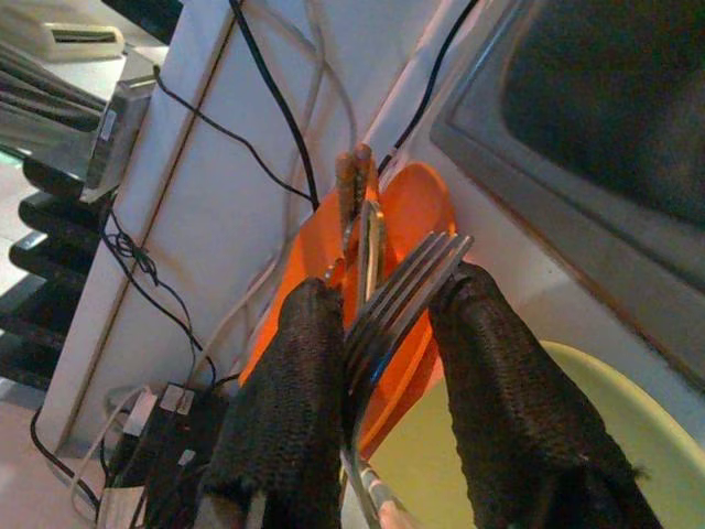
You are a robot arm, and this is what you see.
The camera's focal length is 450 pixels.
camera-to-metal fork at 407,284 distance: 9.7 cm.
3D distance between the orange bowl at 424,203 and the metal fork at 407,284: 21.3 cm.
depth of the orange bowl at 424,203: 30.2 cm.
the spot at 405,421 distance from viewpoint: 20.1 cm.
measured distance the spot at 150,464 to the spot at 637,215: 53.4 cm.
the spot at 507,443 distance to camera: 6.3 cm.
